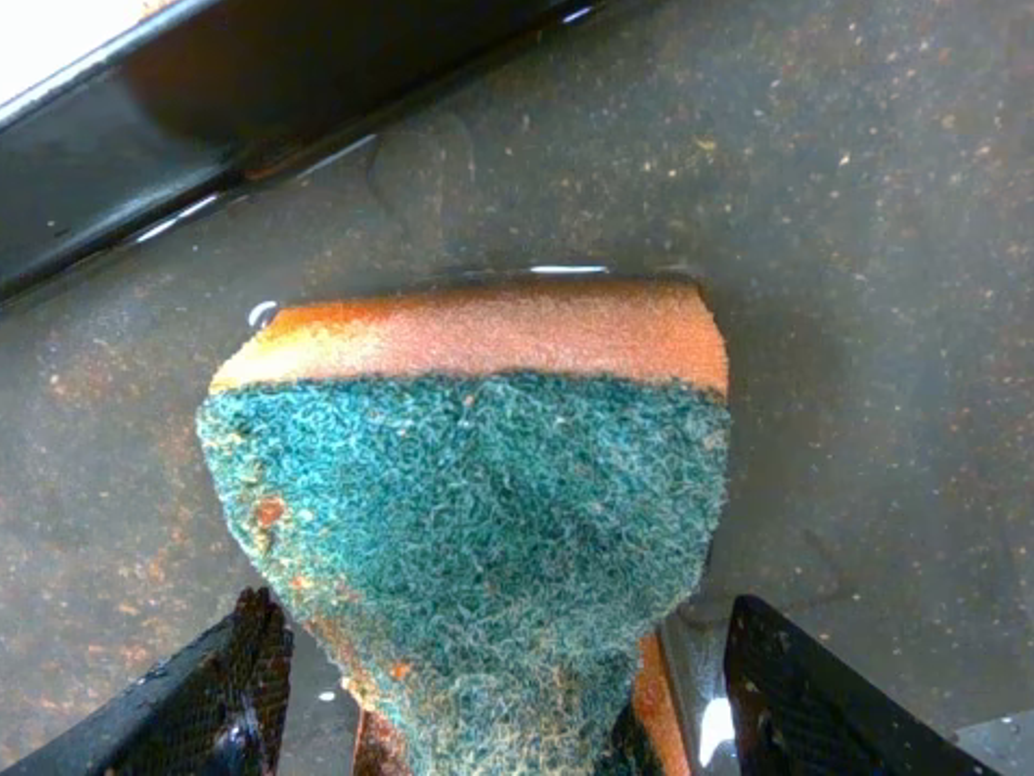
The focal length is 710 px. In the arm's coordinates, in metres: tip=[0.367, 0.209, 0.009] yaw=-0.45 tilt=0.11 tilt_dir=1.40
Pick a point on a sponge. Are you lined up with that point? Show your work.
Sponge: pixel (464, 438)
Where the gripper would land: (499, 637)
Gap right in the image ≈ -0.003 m
Gap up in the image ≈ 0.036 m
Image right, in the arm's axes = (cos(yaw), sin(yaw)) = (cos(-0.45), sin(-0.45)) = (0.900, -0.435)
Image up, in the arm's axes = (-sin(yaw), cos(yaw)) = (0.435, 0.900)
Move = gap right * image right + gap up * image up = -0.003 * (0.900, -0.435) + 0.036 * (0.435, 0.900) = (0.013, 0.034) m
New position = tip + move = (0.367, 0.209) + (0.013, 0.034) = (0.380, 0.243) m
Distance to move = sqrt(0.013^2 + 0.034^2) = 0.036 m
Lined up (within 0.02 m)? 0.036 >= 0.02, so no
